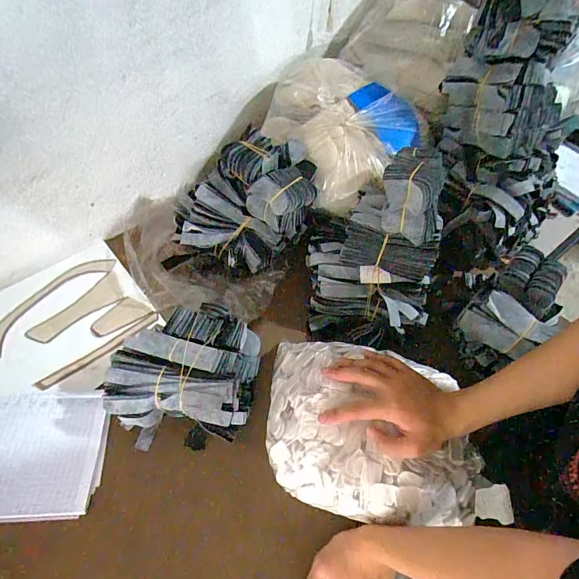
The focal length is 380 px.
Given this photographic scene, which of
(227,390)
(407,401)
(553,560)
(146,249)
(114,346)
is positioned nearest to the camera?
(553,560)

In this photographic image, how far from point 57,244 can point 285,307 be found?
0.43 m

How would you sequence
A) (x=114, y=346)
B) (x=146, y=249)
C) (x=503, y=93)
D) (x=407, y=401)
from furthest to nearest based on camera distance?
(x=146, y=249), (x=114, y=346), (x=503, y=93), (x=407, y=401)

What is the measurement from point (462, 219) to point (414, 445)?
413 millimetres

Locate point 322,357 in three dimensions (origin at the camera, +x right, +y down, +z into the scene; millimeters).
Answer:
(47, 96, 532)

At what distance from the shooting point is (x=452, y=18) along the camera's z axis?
2.263 feet

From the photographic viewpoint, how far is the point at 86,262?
2.504 ft

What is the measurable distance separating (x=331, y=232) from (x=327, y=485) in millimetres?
402

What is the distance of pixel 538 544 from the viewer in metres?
0.29

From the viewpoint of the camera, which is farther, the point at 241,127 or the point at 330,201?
the point at 241,127

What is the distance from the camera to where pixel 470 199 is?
2.154ft

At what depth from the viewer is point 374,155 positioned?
65.1cm

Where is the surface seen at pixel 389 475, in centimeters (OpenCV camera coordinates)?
(11.9, 22.0, 43.4)

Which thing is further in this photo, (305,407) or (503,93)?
(503,93)

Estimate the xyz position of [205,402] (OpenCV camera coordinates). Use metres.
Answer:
(-0.107, 0.148, 0.501)

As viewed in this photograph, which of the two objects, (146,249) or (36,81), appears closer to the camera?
(36,81)

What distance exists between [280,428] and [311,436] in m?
0.04

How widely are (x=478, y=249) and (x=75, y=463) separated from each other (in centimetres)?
72.9

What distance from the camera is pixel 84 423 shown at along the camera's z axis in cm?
57.9

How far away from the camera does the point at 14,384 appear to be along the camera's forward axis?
2.040 feet

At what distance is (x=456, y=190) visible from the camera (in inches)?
26.40

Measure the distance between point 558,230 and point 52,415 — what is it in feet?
3.31

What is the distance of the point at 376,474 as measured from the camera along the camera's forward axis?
43.7cm
